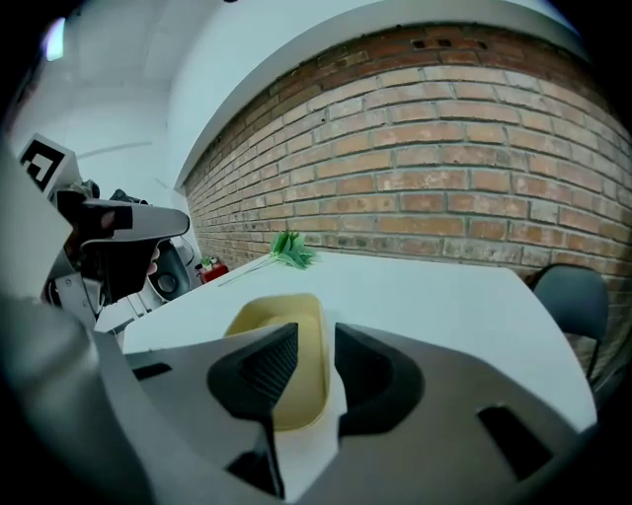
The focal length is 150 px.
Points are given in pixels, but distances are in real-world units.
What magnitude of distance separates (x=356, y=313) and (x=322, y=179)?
39.7cm

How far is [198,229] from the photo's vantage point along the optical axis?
1.372 metres

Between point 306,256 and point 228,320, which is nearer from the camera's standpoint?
point 228,320

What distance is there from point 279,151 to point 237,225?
525mm

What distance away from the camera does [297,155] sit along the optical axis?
461 millimetres

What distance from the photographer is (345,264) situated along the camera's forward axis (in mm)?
407

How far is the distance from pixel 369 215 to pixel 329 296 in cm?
25.6

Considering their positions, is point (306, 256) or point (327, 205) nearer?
point (306, 256)

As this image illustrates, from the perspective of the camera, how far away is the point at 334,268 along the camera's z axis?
394 millimetres

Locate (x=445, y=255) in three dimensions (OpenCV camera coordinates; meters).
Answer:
(0.336, 0.014, 0.316)

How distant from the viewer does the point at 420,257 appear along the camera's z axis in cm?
35.7

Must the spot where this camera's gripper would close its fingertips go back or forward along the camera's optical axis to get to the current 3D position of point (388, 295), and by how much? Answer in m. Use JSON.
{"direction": "forward", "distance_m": 0.150}

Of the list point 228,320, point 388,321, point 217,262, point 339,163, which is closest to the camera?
point 388,321

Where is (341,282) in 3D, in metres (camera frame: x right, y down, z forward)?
(0.055, 0.071, 0.325)

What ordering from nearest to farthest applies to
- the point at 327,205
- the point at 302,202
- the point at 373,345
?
the point at 373,345 → the point at 327,205 → the point at 302,202

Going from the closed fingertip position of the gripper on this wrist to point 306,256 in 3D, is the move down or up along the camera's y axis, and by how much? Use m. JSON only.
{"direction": "up", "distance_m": 0.035}

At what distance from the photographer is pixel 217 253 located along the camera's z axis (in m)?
1.208

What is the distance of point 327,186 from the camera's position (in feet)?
1.460

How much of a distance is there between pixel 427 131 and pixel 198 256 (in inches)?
90.28

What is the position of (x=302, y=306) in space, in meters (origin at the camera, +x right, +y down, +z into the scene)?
(-0.020, 0.082, 0.211)

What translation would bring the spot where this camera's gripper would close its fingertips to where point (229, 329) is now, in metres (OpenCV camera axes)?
(-0.100, 0.045, 0.049)

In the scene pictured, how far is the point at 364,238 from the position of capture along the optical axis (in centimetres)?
43.2

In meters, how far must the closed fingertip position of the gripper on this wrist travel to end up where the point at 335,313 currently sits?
0.147

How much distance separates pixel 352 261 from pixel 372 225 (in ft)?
0.396

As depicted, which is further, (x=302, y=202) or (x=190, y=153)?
(x=190, y=153)

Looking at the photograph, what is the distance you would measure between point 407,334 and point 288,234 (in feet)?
1.212

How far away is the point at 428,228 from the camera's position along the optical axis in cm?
32.5
